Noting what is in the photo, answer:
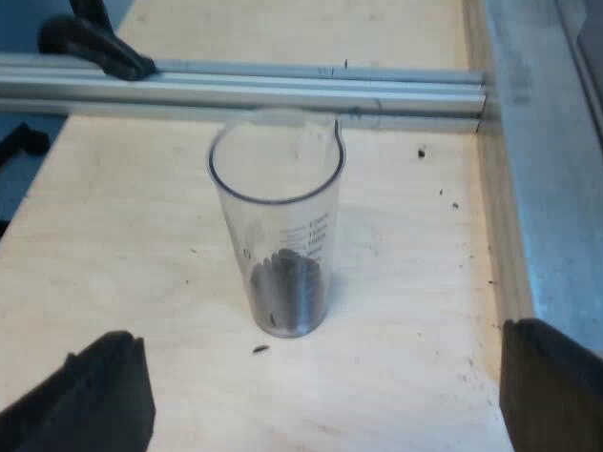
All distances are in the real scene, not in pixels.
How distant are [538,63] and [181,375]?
0.276 metres

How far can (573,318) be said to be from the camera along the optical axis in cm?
24.3

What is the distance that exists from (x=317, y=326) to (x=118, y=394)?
0.202 meters

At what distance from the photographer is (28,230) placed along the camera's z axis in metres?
0.345

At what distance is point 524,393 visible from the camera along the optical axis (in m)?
0.107

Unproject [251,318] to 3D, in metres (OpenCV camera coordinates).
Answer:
(-0.026, 0.049, 0.304)

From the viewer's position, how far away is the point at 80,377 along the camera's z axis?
95mm

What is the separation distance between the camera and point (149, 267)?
326 millimetres

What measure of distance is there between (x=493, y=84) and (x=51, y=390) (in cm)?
32.4

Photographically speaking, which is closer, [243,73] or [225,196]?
[225,196]

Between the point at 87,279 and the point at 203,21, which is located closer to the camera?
the point at 87,279

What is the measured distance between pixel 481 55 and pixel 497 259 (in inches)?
6.27

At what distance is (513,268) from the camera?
0.278 m

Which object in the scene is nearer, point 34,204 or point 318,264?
point 318,264

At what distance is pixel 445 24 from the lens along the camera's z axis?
1.545 feet

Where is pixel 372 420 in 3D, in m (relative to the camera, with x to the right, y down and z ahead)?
(0.033, 0.091, 0.268)

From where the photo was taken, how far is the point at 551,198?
0.939 feet

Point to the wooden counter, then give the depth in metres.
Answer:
(112, 236), 0.341 metres
